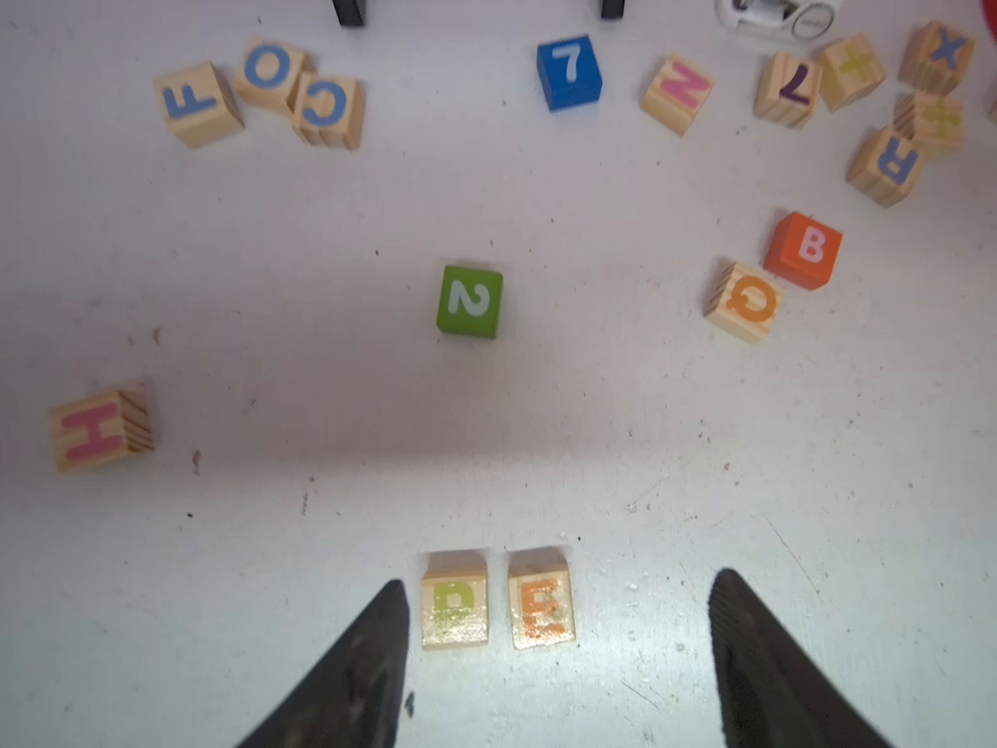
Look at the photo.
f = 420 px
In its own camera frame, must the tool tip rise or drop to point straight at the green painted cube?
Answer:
up
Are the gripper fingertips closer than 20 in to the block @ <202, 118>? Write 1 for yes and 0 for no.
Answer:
1
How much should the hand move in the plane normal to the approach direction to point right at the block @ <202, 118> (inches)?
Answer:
6.8 to the left; 3.9 up
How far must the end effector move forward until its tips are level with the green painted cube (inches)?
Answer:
5.6
